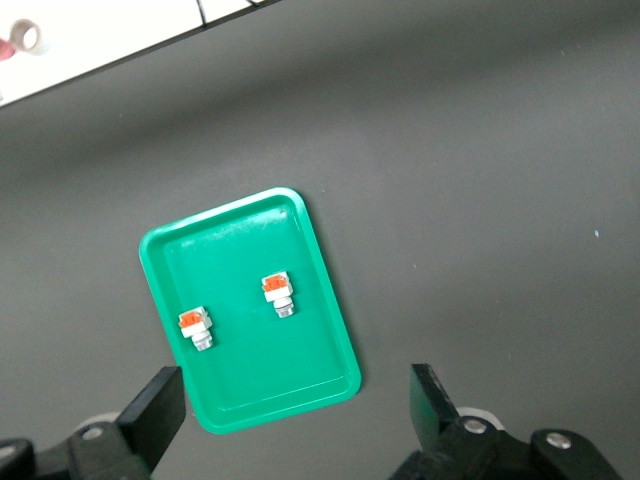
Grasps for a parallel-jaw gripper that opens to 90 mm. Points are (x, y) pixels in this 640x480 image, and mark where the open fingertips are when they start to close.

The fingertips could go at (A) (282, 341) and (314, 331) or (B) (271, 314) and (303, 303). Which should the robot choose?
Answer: B

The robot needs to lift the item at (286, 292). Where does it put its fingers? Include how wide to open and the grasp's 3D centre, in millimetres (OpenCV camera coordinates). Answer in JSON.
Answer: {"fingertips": [[264, 299], [300, 287]], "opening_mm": 60, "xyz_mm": [-62, 75, 591]}

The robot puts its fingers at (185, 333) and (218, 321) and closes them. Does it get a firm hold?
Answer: Yes

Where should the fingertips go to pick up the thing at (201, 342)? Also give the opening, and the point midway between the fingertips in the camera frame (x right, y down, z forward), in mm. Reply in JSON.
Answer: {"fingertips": [[177, 333], [224, 316]], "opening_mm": 82, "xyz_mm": [-191, 126, 605]}

